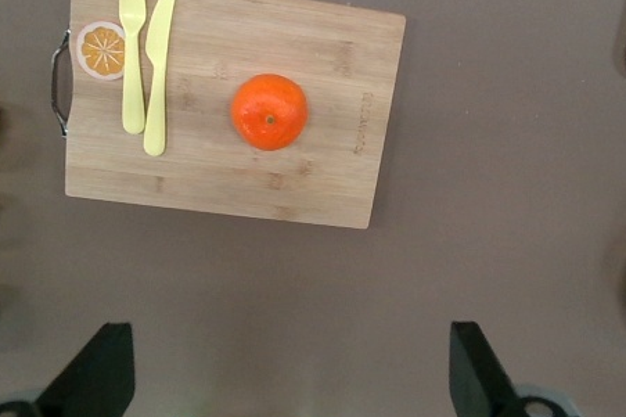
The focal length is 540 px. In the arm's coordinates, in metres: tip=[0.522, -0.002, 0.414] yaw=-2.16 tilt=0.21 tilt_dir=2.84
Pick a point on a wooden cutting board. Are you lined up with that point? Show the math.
Wooden cutting board: pixel (234, 35)
Going straight down, the gripper lands at: (291, 84)
Gap right in the picture ≈ -0.055 m
Gap up in the picture ≈ 0.045 m
Picture right, in the arm's axes = (cos(yaw), sin(yaw)) = (cos(-2.16), sin(-2.16)) = (-0.556, -0.831)
Picture up, in the arm's axes = (-sin(yaw), cos(yaw)) = (0.831, -0.556)
Move = gap right × picture right + gap up × picture up = -0.055 × (-0.556, -0.831) + 0.045 × (0.831, -0.556) = (0.068, 0.021) m
New position = tip + move = (0.522, -0.002) + (0.068, 0.021) = (0.590, 0.019) m
Distance to move = √(0.068² + 0.021²) = 0.071 m
Lined up (within 0.02 m)? 0.071 ≥ 0.02, so no
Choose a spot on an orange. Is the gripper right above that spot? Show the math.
Orange: pixel (269, 107)
Going straight down, the gripper lands at: (291, 84)
Gap right in the picture ≈ -0.022 m
Gap up in the picture ≈ -0.016 m
Picture right, in the arm's axes = (cos(yaw), sin(yaw)) = (cos(-2.16), sin(-2.16)) = (-0.556, -0.831)
Picture up, in the arm's axes = (-sin(yaw), cos(yaw)) = (0.831, -0.556)
Move = gap right × picture right + gap up × picture up = -0.022 × (-0.556, -0.831) + (-0.016) × (0.831, -0.556) = (-0.001, 0.027) m
New position = tip + move = (0.522, -0.002) + (-0.001, 0.027) = (0.521, 0.025) m
Distance to move = √((-0.001)² + 0.027²) = 0.027 m
Lined up (within 0.02 m)? 0.027 ≥ 0.02, so no
